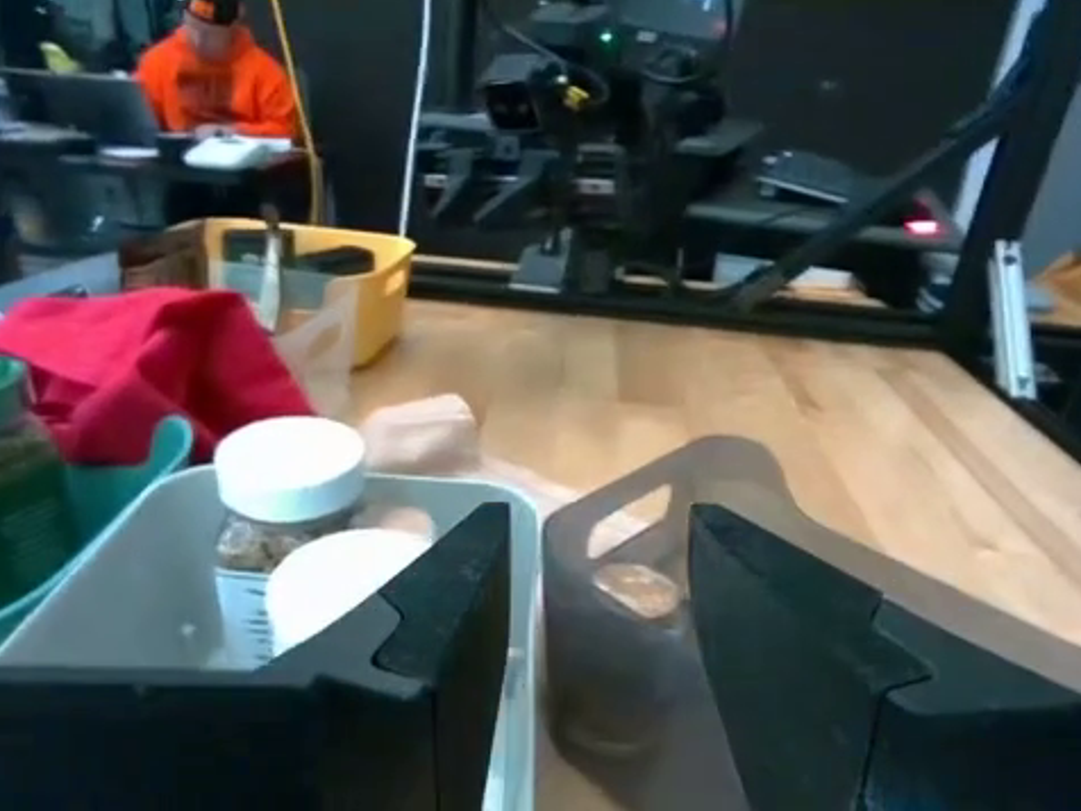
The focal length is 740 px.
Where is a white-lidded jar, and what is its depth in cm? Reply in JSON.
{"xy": [289, 460], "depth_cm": 22.3}
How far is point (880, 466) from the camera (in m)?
0.510
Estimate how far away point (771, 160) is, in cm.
123.7
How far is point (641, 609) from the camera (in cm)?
24.4
